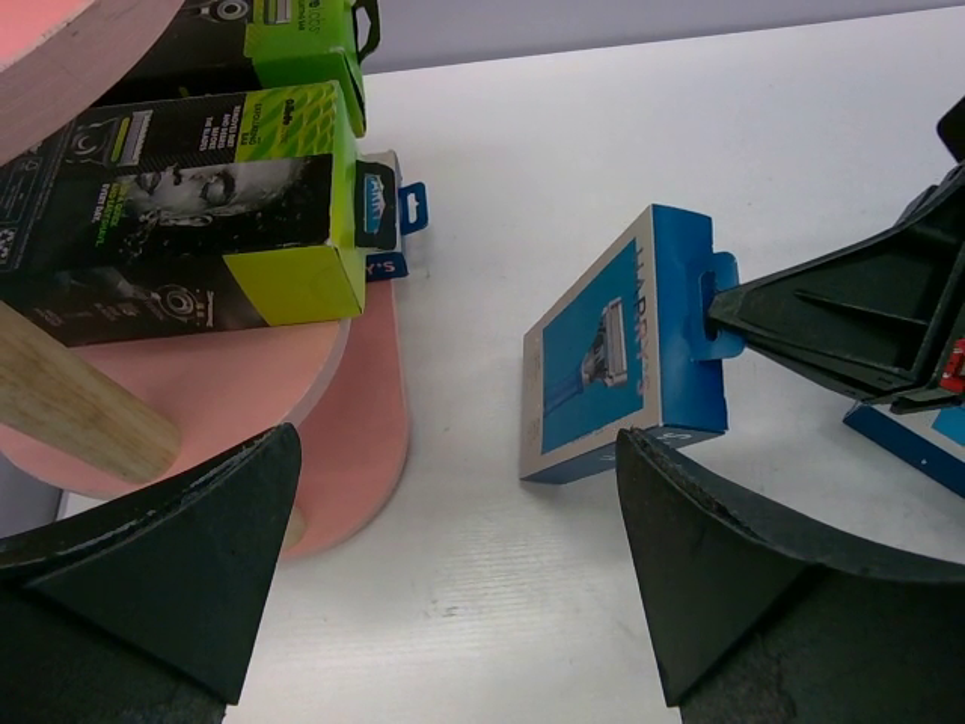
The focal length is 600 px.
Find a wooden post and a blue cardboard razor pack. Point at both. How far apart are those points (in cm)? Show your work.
Wooden post: pixel (58, 400), depth ≈ 18.4 cm
Blue cardboard razor pack: pixel (394, 210), depth ≈ 27.9 cm
Difference across the image ≈ 12.5 cm
Depth difference = 27.9 - 18.4 = 9.5 cm
Total distance = sqrt(difference across the image^2 + depth difference^2) = sqrt(12.5^2 + 9.5^2) = 15.7 cm
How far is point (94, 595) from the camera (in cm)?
7.0
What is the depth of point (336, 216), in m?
0.237
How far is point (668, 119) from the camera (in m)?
0.595
